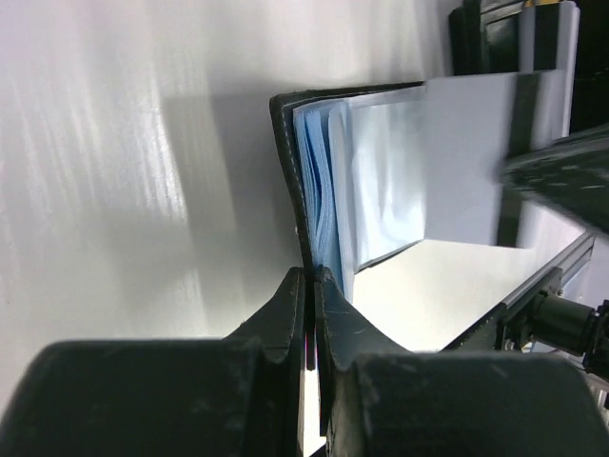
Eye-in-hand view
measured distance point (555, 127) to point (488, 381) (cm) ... 17.2
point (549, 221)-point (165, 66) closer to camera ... point (165, 66)
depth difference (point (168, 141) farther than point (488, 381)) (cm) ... 10.2
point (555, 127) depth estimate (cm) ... 16.3
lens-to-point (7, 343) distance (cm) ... 11.4
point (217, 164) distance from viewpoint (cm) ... 14.8
